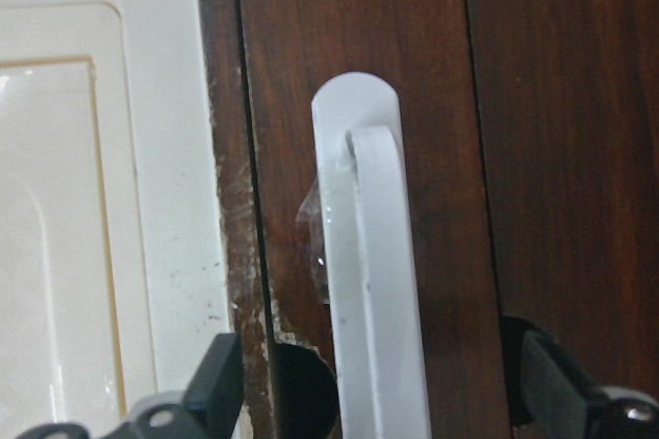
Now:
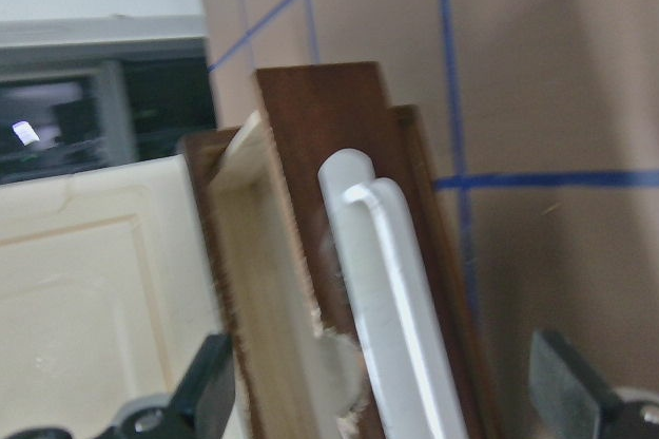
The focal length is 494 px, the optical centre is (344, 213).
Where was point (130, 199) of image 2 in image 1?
[34, 16]
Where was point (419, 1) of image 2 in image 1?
out of view
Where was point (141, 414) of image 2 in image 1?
on the gripper
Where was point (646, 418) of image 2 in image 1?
on the gripper
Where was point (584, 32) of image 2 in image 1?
out of view
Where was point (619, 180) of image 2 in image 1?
out of view
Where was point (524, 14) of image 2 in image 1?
out of view
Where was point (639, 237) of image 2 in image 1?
out of view
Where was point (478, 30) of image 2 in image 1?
out of view
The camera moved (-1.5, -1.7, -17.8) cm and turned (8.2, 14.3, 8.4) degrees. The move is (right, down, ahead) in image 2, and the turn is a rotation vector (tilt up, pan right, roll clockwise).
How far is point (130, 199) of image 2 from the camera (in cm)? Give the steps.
In image 1: (34, 16)
Lens distortion: small
Corrected for the turn = (34, 16) rotated by (-8.2, -14.3, -8.4) degrees = (-181, 124)
Shift in x = -181 - 130 = -311 px
Pixels from centre = -181 - 344 = -525 px
Depth = (focal length · move right - pixels from centre · move ahead) / shift = (494 · (-1.5) - (-525) · (-17.8)) / (-311) = (-741 - 9345) / (-311) = -10086 / (-311) = 32.4 cm
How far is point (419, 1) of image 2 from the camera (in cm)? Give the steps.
In image 1: out of view, so can't triangulate
Depth by eye ≈ 43.2 cm
